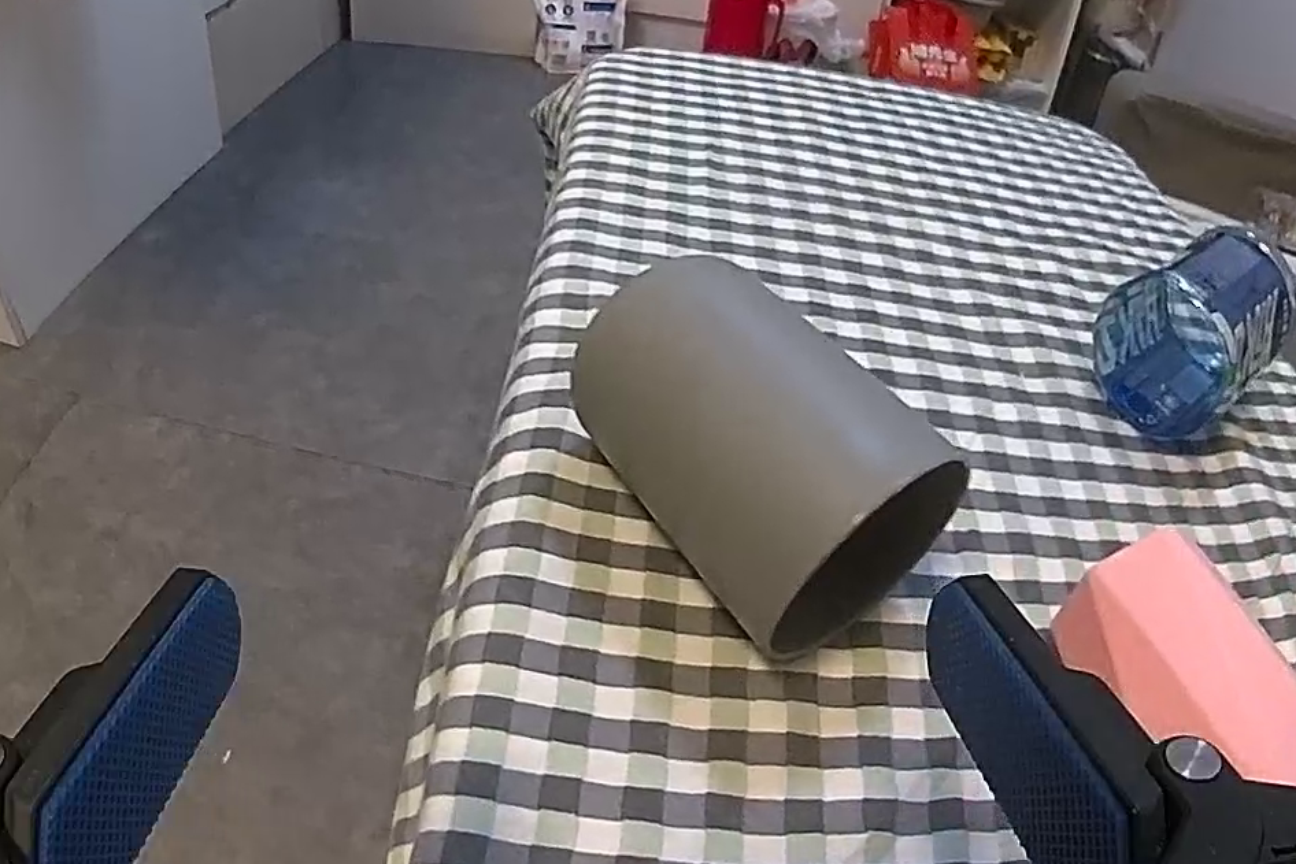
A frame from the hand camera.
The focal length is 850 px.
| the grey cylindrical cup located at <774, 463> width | 66 mm. |
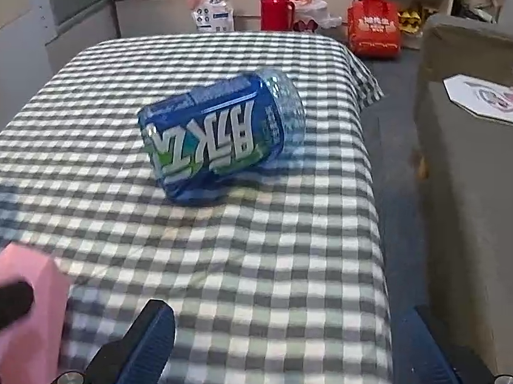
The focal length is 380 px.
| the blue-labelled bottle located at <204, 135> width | 65 mm. |
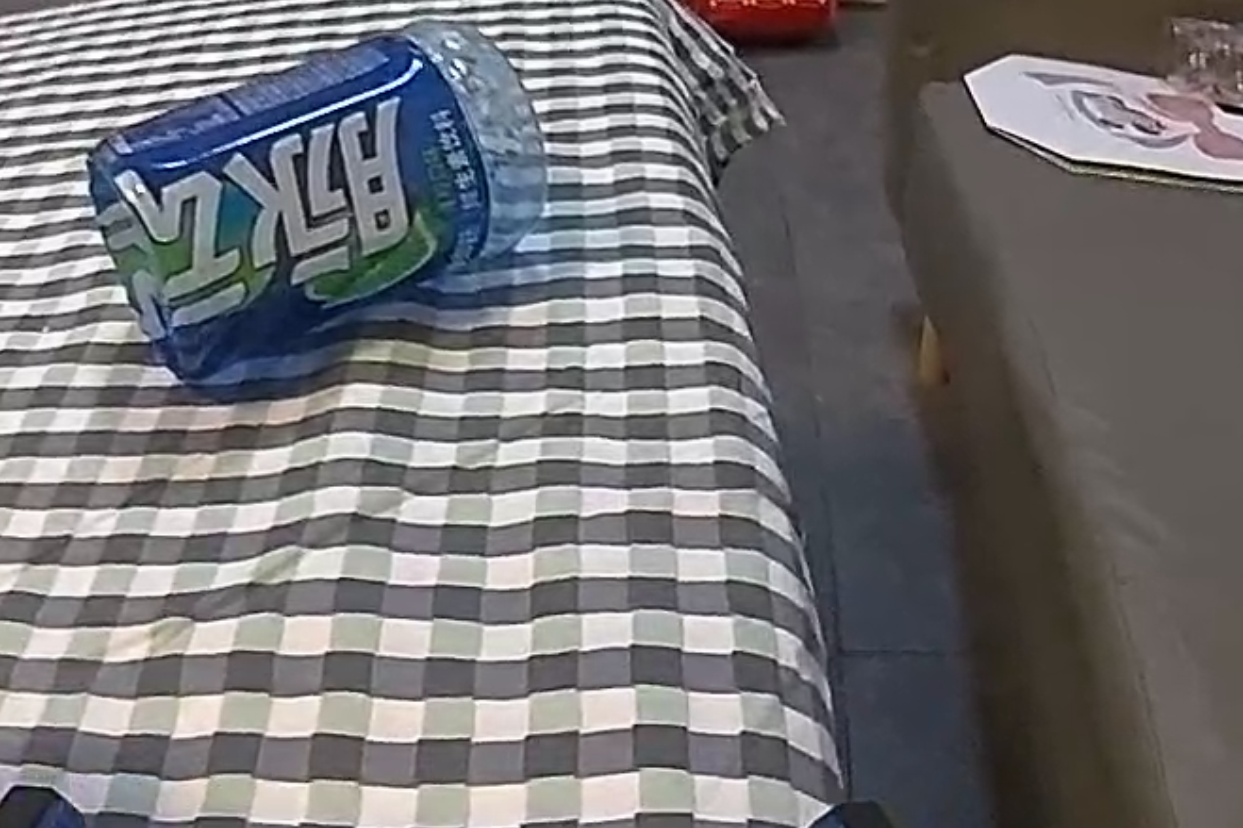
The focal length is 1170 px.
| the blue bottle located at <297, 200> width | 66 mm. |
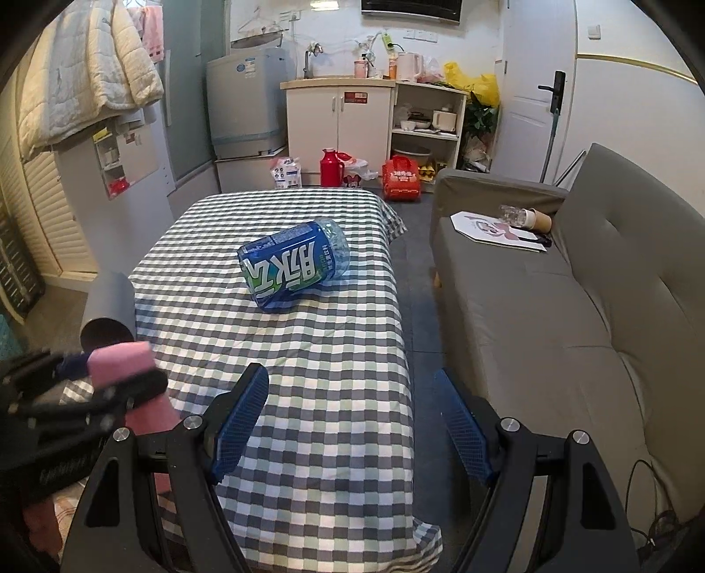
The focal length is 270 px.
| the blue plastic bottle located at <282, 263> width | 64 mm. |
